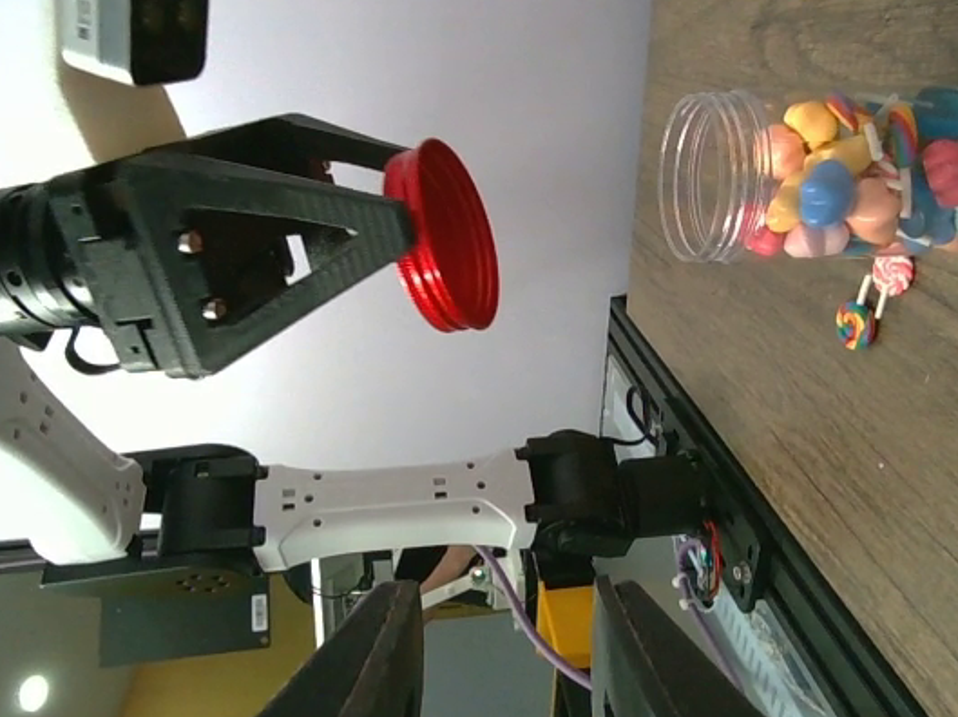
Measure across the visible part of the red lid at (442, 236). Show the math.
Real size ~ 6.0 cm
Opposite edges: (425, 142), (459, 327)
Apparent size = sqrt((459 - 425)**2 + (327 - 142)**2) = 188 px
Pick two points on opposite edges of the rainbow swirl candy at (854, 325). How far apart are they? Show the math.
Real size ~ 2.5 cm
Opposite edges: (854, 301), (854, 350)
Apparent size = 350 - 301 = 49 px
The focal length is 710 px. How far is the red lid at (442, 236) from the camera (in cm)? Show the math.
Depth = focal length * real size / apparent size = 710 * 6.0 / 188 = 22.7 cm
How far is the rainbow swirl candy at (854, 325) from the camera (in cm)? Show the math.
Depth = focal length * real size / apparent size = 710 * 2.5 / 49 = 36.2 cm
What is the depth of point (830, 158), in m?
0.25
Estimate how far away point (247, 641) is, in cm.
103.4
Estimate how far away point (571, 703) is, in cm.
78.4
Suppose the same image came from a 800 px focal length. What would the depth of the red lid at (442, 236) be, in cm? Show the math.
Depth = focal length * real size / apparent size = 800 * 6.0 / 188 = 25.5 cm
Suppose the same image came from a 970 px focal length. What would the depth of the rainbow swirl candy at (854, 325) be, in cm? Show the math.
Depth = focal length * real size / apparent size = 970 * 2.5 / 49 = 49.5 cm
